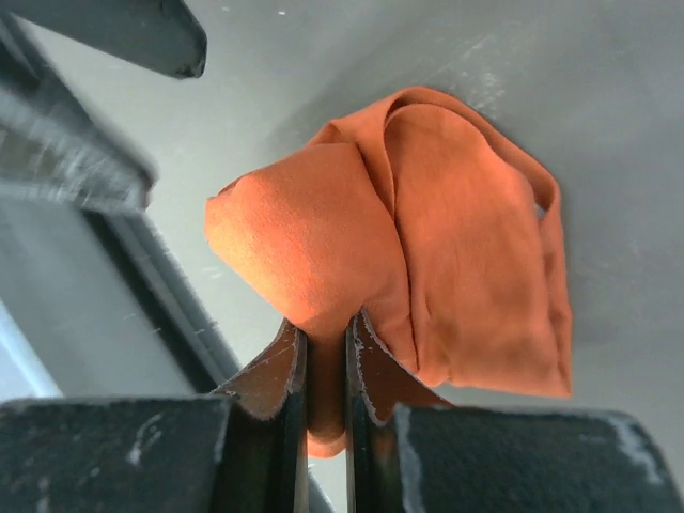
- what sideways move puts the gripper in line with the orange cloth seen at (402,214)?
[A] 0.9 inches left [B] 0.9 inches right
- [B]
- please estimate depth for the orange cloth
[A] 3.1 inches [B] 5.2 inches
- [B]
